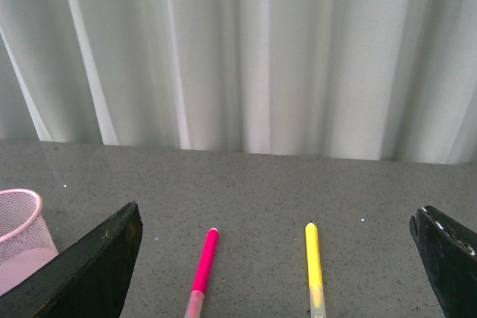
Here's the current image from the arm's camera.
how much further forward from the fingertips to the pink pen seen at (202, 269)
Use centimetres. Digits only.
21.5
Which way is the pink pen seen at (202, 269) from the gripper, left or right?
left
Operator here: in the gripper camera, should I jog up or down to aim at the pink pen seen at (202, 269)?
down
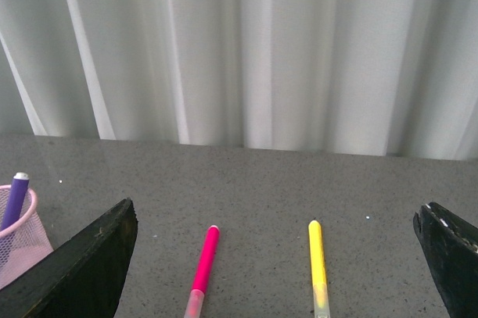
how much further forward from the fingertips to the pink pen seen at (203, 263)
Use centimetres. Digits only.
22.1
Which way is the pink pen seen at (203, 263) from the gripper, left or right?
left
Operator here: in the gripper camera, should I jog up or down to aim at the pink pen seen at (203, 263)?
down
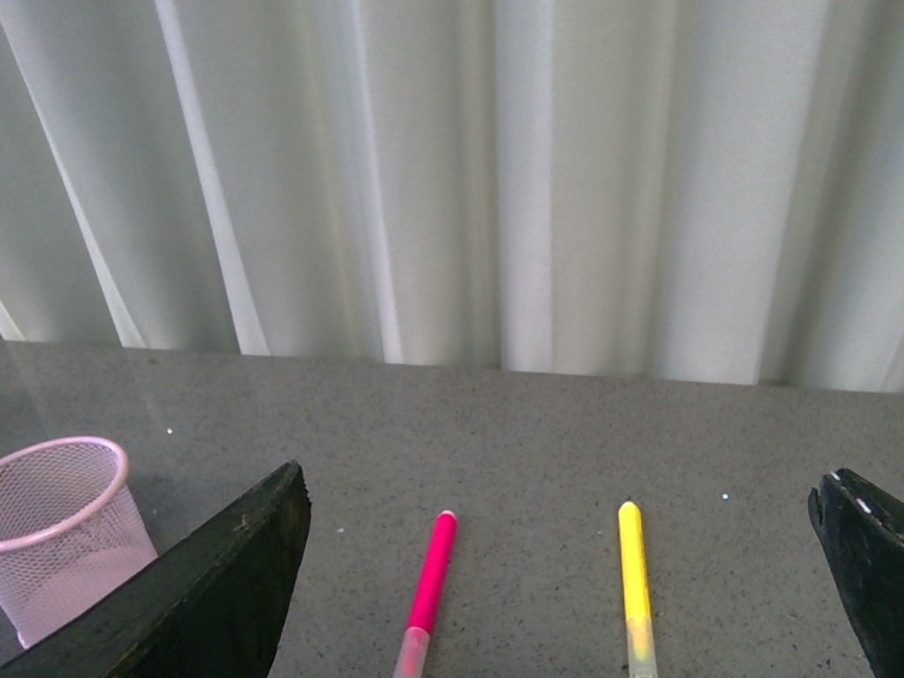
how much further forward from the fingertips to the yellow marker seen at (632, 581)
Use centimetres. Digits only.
22.2
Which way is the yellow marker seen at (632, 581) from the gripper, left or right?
right
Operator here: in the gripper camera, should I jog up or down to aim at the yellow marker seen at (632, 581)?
down
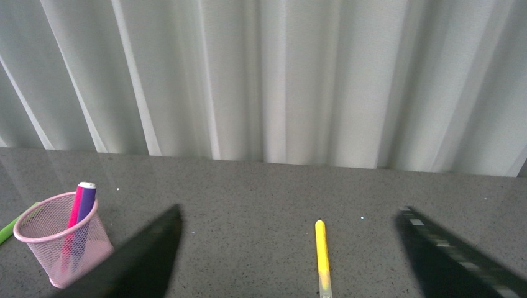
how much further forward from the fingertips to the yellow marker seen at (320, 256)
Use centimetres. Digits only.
22.0
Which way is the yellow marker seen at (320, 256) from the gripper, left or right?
right
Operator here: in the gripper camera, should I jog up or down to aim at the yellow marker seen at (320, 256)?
down
